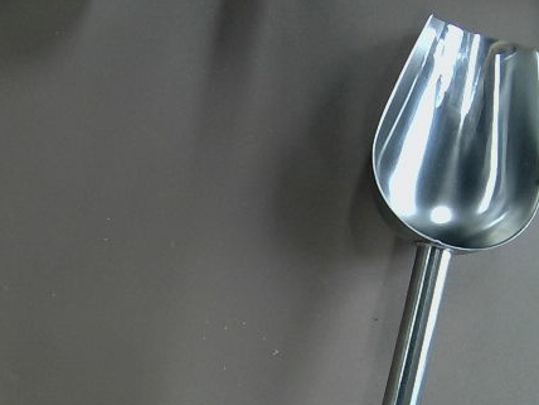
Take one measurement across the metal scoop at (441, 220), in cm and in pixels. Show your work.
Actual size ≈ 7.7 cm
Endpoints: (389, 220), (529, 220)
Apparent size = 529 - 389 = 140 px
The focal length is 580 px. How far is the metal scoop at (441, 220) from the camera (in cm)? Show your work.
Distance = focal length × actual size / apparent size = 580 × 7.7 / 140 = 31.9 cm
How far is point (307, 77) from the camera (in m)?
0.355
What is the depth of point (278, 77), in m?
0.354
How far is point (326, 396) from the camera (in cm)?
34.7
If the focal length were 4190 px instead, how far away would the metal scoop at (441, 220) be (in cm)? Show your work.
Distance = focal length × actual size / apparent size = 4190 × 7.7 / 140 = 230.4 cm
